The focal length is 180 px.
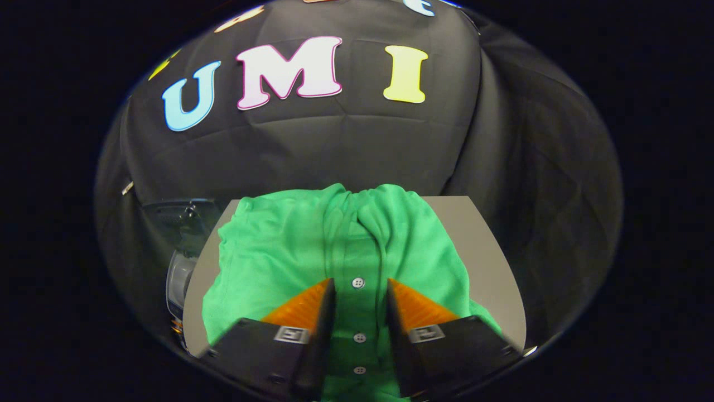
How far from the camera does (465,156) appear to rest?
2.126ft

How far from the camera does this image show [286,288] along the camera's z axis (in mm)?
122

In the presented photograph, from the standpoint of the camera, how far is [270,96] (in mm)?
432

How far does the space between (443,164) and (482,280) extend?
27.11 inches

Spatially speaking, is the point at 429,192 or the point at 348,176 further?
the point at 429,192

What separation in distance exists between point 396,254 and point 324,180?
0.614 meters

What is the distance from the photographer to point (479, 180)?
2.073ft

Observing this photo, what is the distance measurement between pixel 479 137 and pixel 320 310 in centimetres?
76.8

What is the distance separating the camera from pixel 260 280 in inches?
4.85

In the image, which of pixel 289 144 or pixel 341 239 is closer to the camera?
pixel 341 239

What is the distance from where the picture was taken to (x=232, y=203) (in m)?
0.244

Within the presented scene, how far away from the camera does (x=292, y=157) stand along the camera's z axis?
613 mm

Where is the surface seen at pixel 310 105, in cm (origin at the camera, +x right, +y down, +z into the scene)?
(-16.9, -38.8, 49.5)

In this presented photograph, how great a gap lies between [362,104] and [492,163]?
538mm

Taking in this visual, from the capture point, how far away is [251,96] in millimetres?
407

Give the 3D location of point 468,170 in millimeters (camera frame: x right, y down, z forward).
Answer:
(449, -187, 663)

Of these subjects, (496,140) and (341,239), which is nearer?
(341,239)
